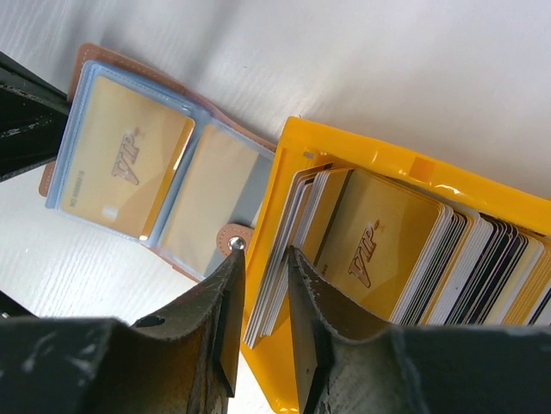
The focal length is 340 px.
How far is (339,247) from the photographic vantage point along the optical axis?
185 mm

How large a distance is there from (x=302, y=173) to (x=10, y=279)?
25.3 cm

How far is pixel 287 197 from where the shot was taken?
143 mm

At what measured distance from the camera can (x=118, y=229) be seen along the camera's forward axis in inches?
8.27

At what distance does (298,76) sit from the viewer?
184mm

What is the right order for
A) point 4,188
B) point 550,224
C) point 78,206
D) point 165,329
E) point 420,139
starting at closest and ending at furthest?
point 165,329 < point 550,224 < point 420,139 < point 78,206 < point 4,188

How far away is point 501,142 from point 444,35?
6.2 cm

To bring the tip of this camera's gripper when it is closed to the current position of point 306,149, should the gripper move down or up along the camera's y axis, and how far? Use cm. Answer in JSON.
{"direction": "up", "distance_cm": 4.8}

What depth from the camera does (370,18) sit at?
0.562 feet

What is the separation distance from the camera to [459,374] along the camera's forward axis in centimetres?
3.1

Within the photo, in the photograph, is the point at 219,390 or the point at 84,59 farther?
the point at 84,59

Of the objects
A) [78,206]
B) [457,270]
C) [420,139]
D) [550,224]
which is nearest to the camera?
[550,224]

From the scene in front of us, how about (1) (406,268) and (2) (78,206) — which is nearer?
(1) (406,268)

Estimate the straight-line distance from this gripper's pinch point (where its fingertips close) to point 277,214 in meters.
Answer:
0.023

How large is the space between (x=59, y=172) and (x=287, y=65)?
0.142 metres

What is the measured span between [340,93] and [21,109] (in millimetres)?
162

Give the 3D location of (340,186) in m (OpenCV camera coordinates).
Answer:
(0.033, -0.012, 0.170)

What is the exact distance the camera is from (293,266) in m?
0.126

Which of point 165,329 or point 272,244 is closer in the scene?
point 165,329

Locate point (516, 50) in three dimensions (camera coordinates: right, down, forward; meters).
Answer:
(0.117, -0.078, 0.163)

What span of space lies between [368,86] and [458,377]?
0.172 m

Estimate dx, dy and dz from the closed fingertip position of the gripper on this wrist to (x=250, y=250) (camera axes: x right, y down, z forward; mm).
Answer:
(-9, 0, 22)

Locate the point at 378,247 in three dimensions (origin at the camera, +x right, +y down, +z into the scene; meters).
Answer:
(0.053, 0.019, 0.174)

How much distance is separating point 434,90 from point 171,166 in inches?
5.88

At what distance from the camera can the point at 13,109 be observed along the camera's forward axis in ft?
0.527

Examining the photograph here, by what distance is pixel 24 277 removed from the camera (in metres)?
0.254

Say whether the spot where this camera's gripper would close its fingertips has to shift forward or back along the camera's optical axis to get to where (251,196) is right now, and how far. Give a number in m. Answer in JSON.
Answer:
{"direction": "forward", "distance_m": 0.047}
